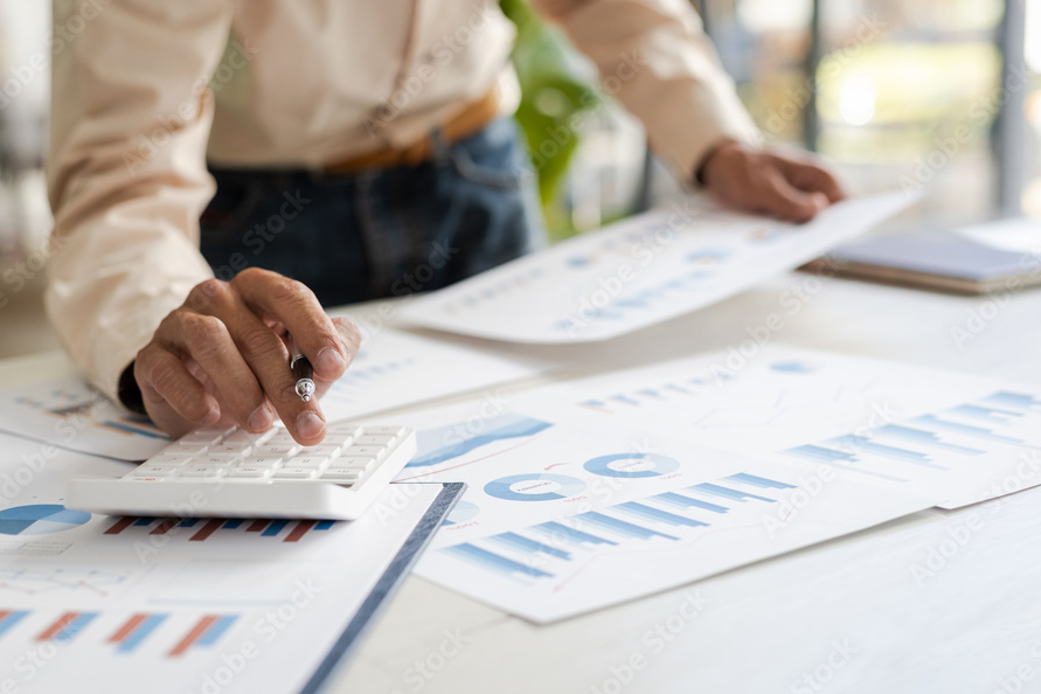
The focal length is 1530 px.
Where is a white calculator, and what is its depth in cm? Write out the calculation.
Position in the image: (254, 477)
Edges: (68, 494), (411, 456)
Span in pixels = sqrt((411 - 68)^2 + (494 - 456)^2) = 345 px
True span ≈ 16.0 cm
Depth = focal length * true span / span in pixels = 1530 * 16.0 / 345 = 71.0 cm
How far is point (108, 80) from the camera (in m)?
0.988
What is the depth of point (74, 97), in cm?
100.6
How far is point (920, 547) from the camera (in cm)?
66.8
